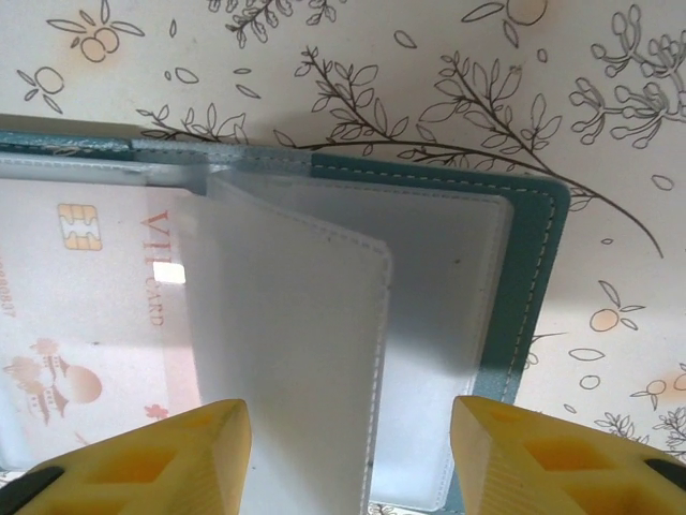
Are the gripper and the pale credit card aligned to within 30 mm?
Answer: No.
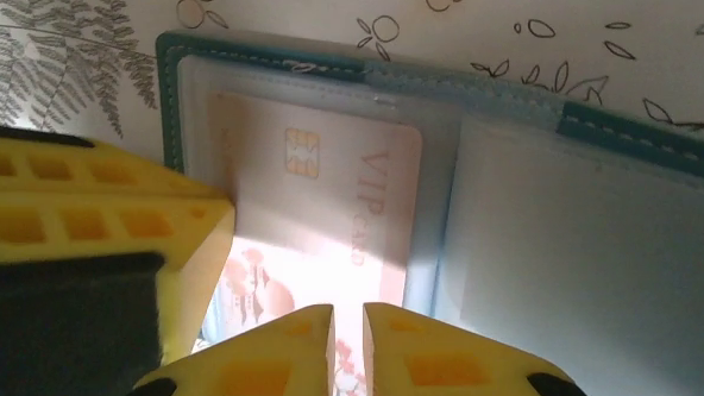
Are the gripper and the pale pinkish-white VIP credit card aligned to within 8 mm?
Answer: No.
